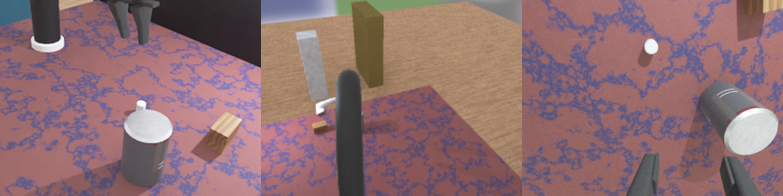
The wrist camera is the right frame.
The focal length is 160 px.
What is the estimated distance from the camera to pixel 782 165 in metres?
0.385

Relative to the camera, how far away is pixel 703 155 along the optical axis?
0.354 m

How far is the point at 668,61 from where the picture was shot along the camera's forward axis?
0.869ft

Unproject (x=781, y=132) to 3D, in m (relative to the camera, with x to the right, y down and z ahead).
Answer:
(0.290, 0.078, 0.340)

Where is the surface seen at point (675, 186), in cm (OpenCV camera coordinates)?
(5.6, 21.4, 39.0)

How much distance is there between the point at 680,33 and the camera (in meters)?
0.248

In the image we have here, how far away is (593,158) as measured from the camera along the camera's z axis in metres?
0.340

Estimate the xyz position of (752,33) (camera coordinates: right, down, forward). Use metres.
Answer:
(0.162, -0.106, 0.250)

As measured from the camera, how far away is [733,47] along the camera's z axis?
10.20 inches

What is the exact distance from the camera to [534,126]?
303 millimetres

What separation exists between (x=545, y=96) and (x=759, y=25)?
0.364 metres

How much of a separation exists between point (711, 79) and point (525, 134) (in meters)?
0.342

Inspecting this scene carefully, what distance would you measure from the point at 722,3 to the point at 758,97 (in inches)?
7.32

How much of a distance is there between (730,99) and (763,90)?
0.426ft

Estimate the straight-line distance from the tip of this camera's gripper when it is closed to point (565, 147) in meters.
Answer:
0.296

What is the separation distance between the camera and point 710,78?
0.918ft

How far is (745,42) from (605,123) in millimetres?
281

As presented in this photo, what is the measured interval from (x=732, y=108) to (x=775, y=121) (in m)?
0.054

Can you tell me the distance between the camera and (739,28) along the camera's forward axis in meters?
0.247
